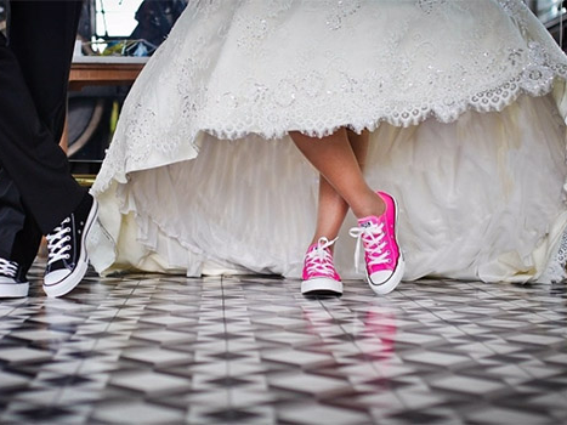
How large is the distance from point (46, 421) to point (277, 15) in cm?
137

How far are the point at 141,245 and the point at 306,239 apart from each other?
1.42 feet

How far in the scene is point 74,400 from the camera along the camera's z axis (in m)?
1.14

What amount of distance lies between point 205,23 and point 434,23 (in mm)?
510

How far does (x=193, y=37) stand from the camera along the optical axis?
2319 millimetres

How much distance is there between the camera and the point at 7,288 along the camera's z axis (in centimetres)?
205

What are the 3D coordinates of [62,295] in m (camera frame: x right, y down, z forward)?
(-0.46, 0.18, 2.13)

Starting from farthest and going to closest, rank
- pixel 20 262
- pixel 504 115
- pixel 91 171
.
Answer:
pixel 91 171
pixel 504 115
pixel 20 262

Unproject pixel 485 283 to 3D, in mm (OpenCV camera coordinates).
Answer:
(498, 176, 2558)

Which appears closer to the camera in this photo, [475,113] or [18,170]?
[18,170]

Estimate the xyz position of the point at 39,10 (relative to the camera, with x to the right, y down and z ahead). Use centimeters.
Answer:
(-50, -41, 206)

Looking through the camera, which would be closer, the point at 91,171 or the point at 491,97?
the point at 491,97

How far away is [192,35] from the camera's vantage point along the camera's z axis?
2.32 metres

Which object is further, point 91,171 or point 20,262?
point 91,171

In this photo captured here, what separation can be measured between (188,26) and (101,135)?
2343 millimetres

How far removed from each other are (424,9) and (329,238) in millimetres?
546

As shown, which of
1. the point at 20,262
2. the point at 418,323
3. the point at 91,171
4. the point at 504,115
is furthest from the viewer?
the point at 91,171

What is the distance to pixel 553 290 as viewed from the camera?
2.39 m

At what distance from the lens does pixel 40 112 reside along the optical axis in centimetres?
212

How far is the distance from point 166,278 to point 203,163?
335 mm

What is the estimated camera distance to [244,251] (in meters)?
2.70

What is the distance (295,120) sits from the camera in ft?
7.11

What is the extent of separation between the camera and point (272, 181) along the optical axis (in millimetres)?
2738
